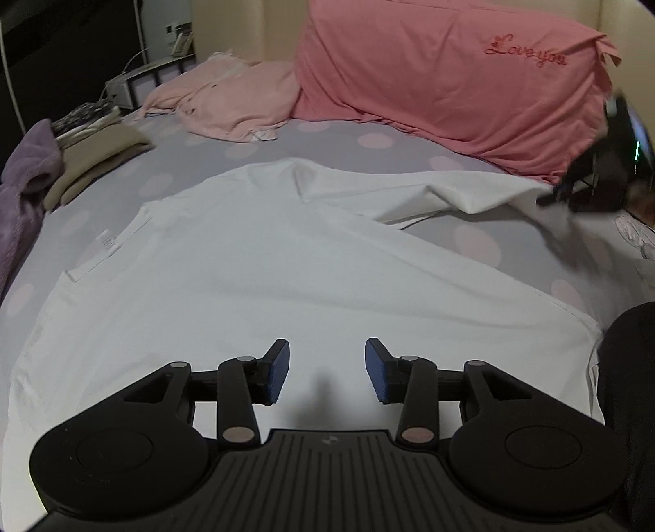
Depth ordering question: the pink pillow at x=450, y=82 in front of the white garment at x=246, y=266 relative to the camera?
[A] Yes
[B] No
B
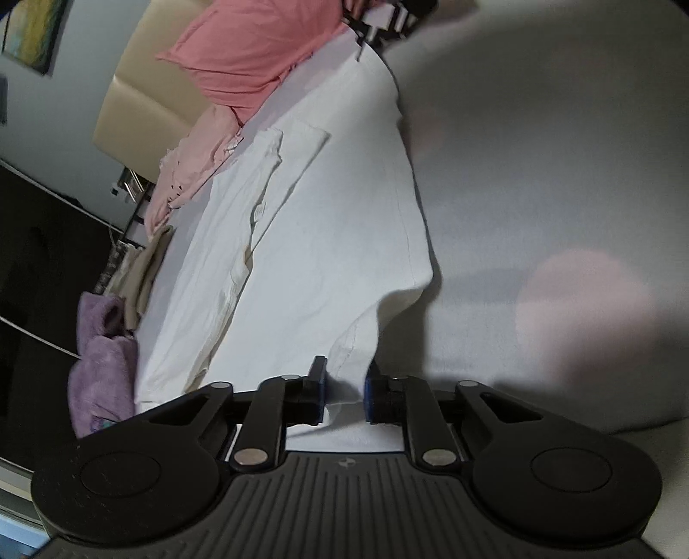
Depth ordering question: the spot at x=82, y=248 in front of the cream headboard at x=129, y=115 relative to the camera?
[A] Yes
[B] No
B
